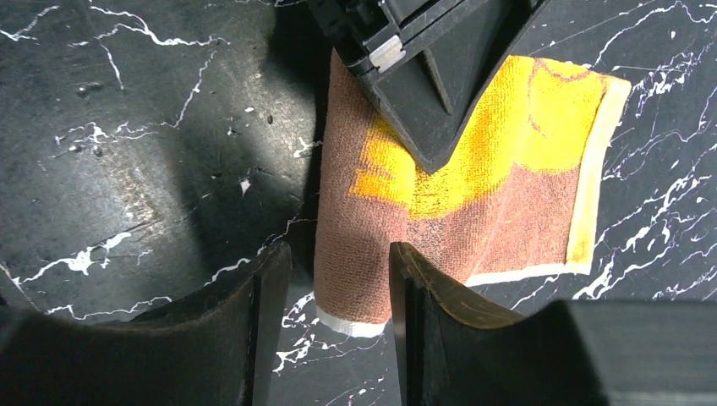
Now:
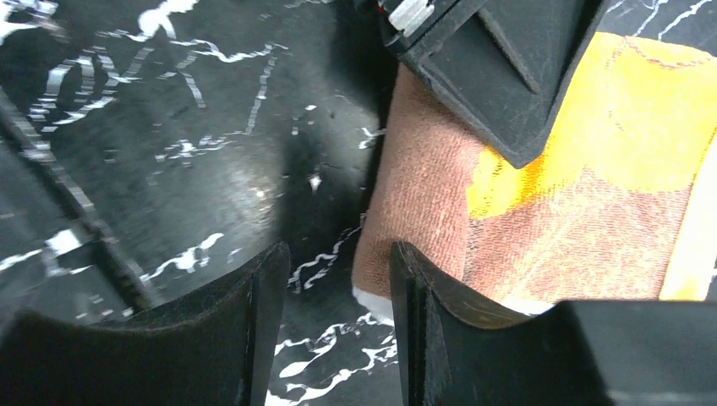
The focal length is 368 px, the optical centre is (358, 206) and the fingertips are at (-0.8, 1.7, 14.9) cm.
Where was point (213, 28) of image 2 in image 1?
[146, 2]
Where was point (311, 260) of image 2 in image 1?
[232, 265]
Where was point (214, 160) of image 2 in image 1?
[131, 150]
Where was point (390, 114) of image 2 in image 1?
[326, 127]
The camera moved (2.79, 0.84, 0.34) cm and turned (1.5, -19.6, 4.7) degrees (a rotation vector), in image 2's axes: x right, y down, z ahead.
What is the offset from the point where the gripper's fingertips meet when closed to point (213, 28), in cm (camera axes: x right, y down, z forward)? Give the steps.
Same point in image 1: (146, 2)
Lens distortion: small
Without the rotation = (146, 2) rotated by (-1.5, 19.6, -4.7) degrees = (279, 49)
Shift in x = 279 - 213 = 66 px
Pixels from centre = 279 - 358 = -79 px
Depth = (focal length * move right - pixels from centre * move ahead) / shift = (368 * 2.79 - (-79) * 0.34) / 66 = (1026.72 - (-26.86)) / 66 = 1053.58 / 66 = 16.0 cm
Right of the camera = (x - centre x) * depth / focal length = (213 - 358) * 16.0 / 368 = -6.3 cm
Down from the camera = (y - centre y) * depth / focal length = (28 - 206) * 16.0 / 368 = -7.7 cm
Offset = (right, down, depth) - fingertips = (-6.3, -7.7, 16.0) - (-0.8, 1.7, 14.9) = (-5.5, -9.4, 1.1) cm
Would the fingertips close on that exact spot? no
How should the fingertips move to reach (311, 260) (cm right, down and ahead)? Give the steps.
Same point in image 1: (232, 265)
Lens distortion: small
Without the rotation = (232, 265) rotated by (-1.5, 19.6, -4.7) degrees = (367, 276)
Shift in x = 367 - 311 = 56 px
Pixels from centre = 367 - 358 = 9 px
Depth = (focal length * move right - pixels from centre * move ahead) / shift = (368 * 2.79 - 9 * 0.34) / 56 = (1026.72 - 3.06) / 56 = 1023.66 / 56 = 18.3 cm
Right of the camera = (x - centre x) * depth / focal length = (311 - 358) * 18.3 / 368 = -2.3 cm
Down from the camera = (y - centre y) * depth / focal length = (260 - 206) * 18.3 / 368 = 2.7 cm
Offset = (right, down, depth) - fingertips = (-2.3, 2.7, 18.3) - (-0.8, 1.7, 14.9) = (-1.5, 1.0, 3.4) cm
Would the fingertips close on that exact spot? no
